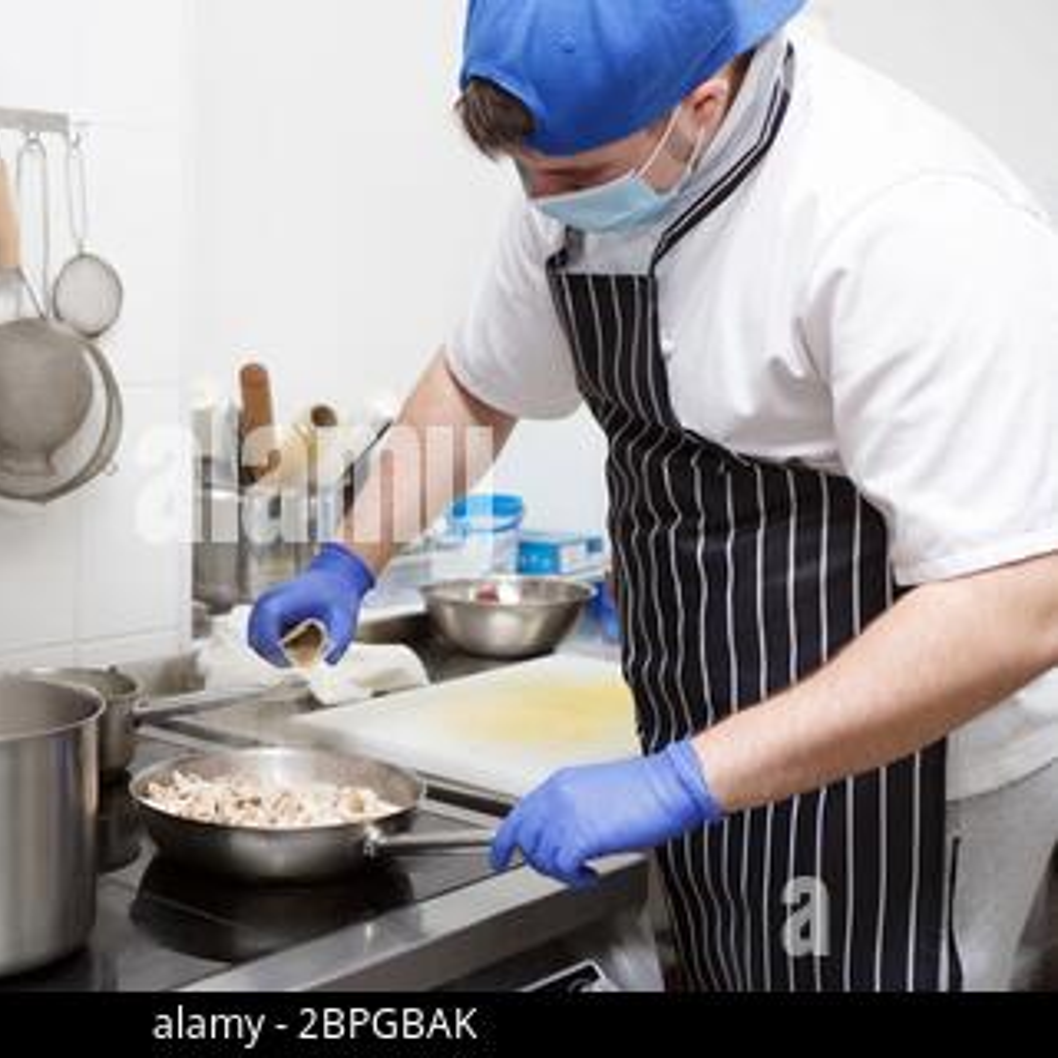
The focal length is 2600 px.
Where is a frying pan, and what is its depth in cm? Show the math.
Position in the image: (302, 841)
Endpoints: (140, 811), (494, 834)
Size in the image = √((494 - 140)² + (834 - 811)²) = 355 px
True size ≈ 30.4 cm
Depth = focal length · true size / size in the image = 2600 · 30.4 / 355 = 222.6 cm
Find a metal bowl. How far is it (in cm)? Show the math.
Position in the image: (507, 613)
Endpoints: (431, 616), (586, 606)
Size in the image = √((586 - 431)² + (616 - 606)²) = 155 px
True size ≈ 19.5 cm
Depth = focal length · true size / size in the image = 2600 · 19.5 / 155 = 327.1 cm
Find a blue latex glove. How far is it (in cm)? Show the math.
Position in the image: (606, 814)
Endpoints: (490, 851), (705, 781)
Size in the image = √((705 - 490)² + (851 - 781)²) = 226 px
True size ≈ 18.3 cm
Depth = focal length · true size / size in the image = 2600 · 18.3 / 226 = 210.5 cm
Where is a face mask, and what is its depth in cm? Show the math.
Position in the image: (619, 196)
Endpoints: (553, 219), (695, 163)
Size in the image = √((695 - 553)² + (219 - 163)²) = 153 px
True size ≈ 13.2 cm
Depth = focal length · true size / size in the image = 2600 · 13.2 / 153 = 224.3 cm
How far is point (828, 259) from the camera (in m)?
2.15
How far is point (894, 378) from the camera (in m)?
2.08
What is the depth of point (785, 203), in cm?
222.0
